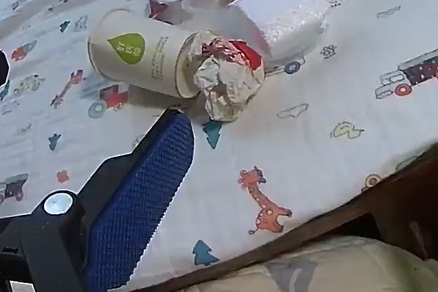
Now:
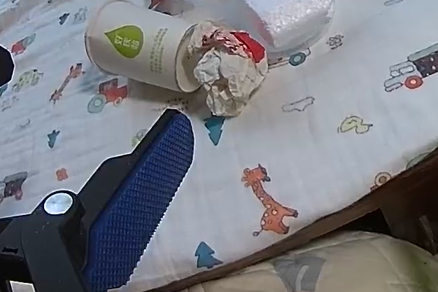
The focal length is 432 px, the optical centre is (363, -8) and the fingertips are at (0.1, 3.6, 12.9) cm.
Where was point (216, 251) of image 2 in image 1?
[213, 249]
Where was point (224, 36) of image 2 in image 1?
[223, 44]
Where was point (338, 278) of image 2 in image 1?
[331, 281]
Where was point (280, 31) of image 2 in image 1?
[277, 41]
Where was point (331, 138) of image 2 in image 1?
[324, 143]
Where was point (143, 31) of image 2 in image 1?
[144, 39]
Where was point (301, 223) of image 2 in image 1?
[294, 222]
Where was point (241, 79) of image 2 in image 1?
[239, 86]
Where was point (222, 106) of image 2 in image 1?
[220, 111]
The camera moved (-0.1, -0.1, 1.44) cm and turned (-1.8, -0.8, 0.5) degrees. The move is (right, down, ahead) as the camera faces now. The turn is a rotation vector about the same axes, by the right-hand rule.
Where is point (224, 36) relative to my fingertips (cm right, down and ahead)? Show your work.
Same point in image 1: (223, 44)
Lens distortion: small
Corrected for the turn = (223, 44) rotated by (1.8, 0.8, -0.5) degrees = (230, 31)
Shift in x = 230 - 224 = 6 px, too small to triangulate
Depth ≈ 27.4 cm
Right of the camera ≈ -9.1 cm
Down from the camera ≈ 2.9 cm
From the fingertips = (right, down, depth) - fingertips = (-9.1, 2.9, 27.4) - (0.1, 3.6, 12.9) = (-9.2, -0.7, 14.5) cm
If I closed now, would that point be between the fingertips? no
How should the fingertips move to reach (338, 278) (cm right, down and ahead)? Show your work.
Same point in image 1: (331, 281)
Lens distortion: too large to triangulate
Depth ≈ 27.8 cm
Right of the camera ≈ -1.9 cm
Down from the camera ≈ 21.9 cm
From the fingertips = (right, down, depth) - fingertips = (-1.9, 21.9, 27.8) - (0.1, 3.6, 12.9) = (-2.0, 18.3, 14.9) cm
If I closed now, would that point be between the fingertips? no
